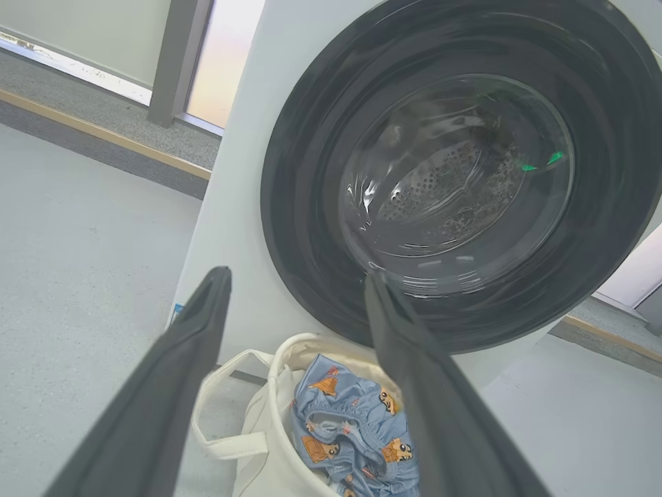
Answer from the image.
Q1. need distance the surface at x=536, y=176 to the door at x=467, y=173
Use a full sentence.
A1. As the crow flies, the surface at x=536, y=176 to the door at x=467, y=173 is 3.6 in.

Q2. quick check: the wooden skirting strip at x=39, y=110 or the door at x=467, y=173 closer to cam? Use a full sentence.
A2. Between the wooden skirting strip at x=39, y=110 and the door at x=467, y=173, the one closer to the camera is the door.

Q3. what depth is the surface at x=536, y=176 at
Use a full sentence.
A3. The camera is separated from the surface at x=536, y=176 by 18.6 in.

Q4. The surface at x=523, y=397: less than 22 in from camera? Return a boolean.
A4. false

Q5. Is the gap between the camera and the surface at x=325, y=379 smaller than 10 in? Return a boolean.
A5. false

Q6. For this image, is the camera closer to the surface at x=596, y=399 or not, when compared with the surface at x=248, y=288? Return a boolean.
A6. false

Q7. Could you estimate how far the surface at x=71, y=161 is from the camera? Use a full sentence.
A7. The camera sees the surface at x=71, y=161 at a depth of 39.2 in.

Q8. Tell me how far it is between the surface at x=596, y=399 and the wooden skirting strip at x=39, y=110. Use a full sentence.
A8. Taking depth into account, the surface at x=596, y=399 and the wooden skirting strip at x=39, y=110 are 83.2 in apart.

